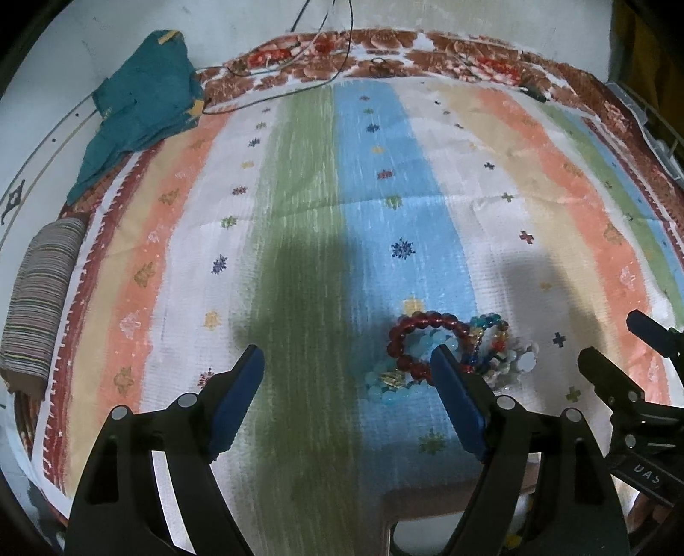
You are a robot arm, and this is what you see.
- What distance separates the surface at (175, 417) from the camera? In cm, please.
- 6.1 cm.
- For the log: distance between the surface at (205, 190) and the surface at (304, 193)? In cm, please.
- 15.5 cm.
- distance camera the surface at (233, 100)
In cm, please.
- 48.1 cm.
